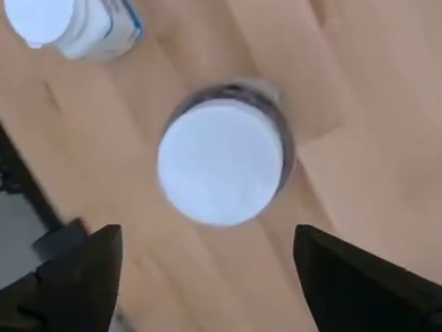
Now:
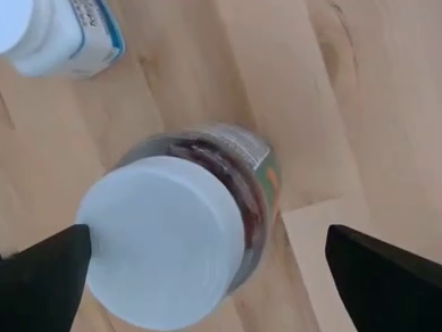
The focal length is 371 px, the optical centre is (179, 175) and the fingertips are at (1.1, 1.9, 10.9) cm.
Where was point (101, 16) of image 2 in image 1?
[123, 4]
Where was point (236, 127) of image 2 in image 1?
[250, 77]
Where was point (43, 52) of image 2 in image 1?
[83, 36]
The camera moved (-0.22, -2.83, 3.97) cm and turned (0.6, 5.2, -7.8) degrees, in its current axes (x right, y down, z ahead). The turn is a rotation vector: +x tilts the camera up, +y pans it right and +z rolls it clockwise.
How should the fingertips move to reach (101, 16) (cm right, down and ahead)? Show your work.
In image 1: (123, 4)
Lens distortion: small
Corrected for the turn = (123, 4) rotated by (-0.6, -5.2, 7.8) degrees = (112, -2)
Disparity in y = -2 - 16 = -18 px
Pixels from centre = -2 - 175 = -177 px
Depth = (focal length * move down - pixels from centre * move ahead) / disparity = (371 * (-2.83) - (-177) * 3.97) / (-18) = (-1049.93 - (-702.69)) / (-18) = -347.24 / (-18) = 19.3 cm
Right of the camera = (x - centre x) * depth / focal length = (101 - 179) * 19.3 / 371 = -4.1 cm
Down from the camera = (y - centre y) * depth / focal length = (16 - 175) * 19.3 / 371 = -8.3 cm
Offset = (right, down, depth) - fingertips = (-4.1, -8.3, 19.3) - (1.1, 1.9, 10.9) = (-5.2, -10.2, 8.4) cm
Would closing now pinch that exact spot? no
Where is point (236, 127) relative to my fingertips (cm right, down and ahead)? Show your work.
In image 1: (250, 77)
Lens distortion: small
Corrected for the turn = (250, 77) rotated by (-0.6, -5.2, 7.8) degrees = (228, 91)
Disparity in y = 91 - 127 = -36 px
Pixels from centre = 91 - 175 = -84 px
Depth = (focal length * move down - pixels from centre * move ahead) / disparity = (371 * (-2.83) - (-84) * 3.97) / (-36) = (-1049.93 - (-333.48)) / (-36) = -716.45 / (-36) = 19.9 cm
Right of the camera = (x - centre x) * depth / focal length = (236 - 179) * 19.9 / 371 = 3.1 cm
Down from the camera = (y - centre y) * depth / focal length = (127 - 175) * 19.9 / 371 = -2.6 cm
Offset = (right, down, depth) - fingertips = (3.1, -2.6, 19.9) - (1.1, 1.9, 10.9) = (2.0, -4.5, 9.0) cm
Would closing now pinch that exact spot? no
